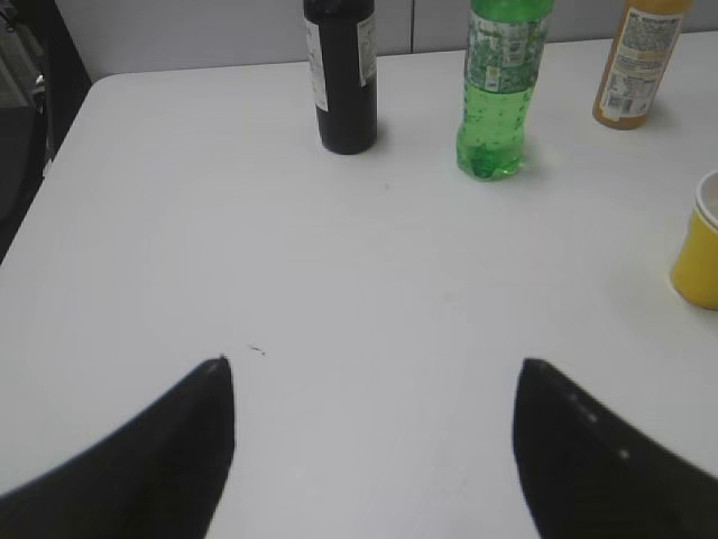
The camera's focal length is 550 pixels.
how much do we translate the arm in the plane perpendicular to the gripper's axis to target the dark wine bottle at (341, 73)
Move 0.9 inches to the left and 2.0 inches up.
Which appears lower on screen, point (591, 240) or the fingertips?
The fingertips are lower in the photo.
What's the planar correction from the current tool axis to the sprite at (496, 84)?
Translate 3.9 inches to the right and 1.8 inches up.
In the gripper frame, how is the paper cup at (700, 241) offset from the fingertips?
The fingertips will meet the paper cup at (700, 241) after a gripper-frame move of 8.4 inches to the right, 1.8 inches down and 9.4 inches forward.
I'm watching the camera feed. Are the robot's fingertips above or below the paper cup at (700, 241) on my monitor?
The robot's fingertips appear below the paper cup at (700, 241) in the frame.
